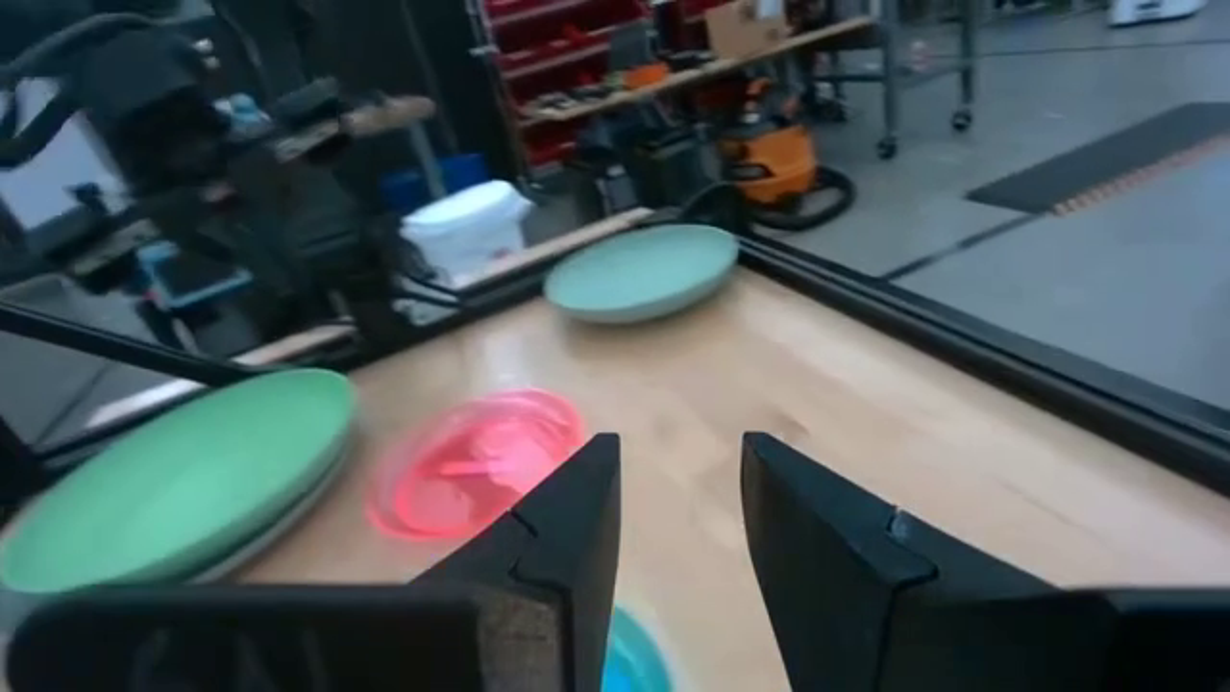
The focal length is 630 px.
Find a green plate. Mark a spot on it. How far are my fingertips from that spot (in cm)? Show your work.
Where the fingertips would meet: pixel (677, 459), depth ≈ 10.9 cm
Green plate: pixel (650, 270), depth ≈ 67.2 cm
Ahead = object depth - fingertip depth = 67.2 - 10.9 = 56.3 cm
Right of the fingertips ≈ 2.6 cm
Down from the fingertips ≈ -10.7 cm
Straight-line distance = √(ahead² + right² + down²) = √(56.3² + 2.6² + (-10.7)²) = 57.4 cm
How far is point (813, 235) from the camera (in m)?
2.872
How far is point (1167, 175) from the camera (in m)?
2.492
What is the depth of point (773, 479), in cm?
8.7
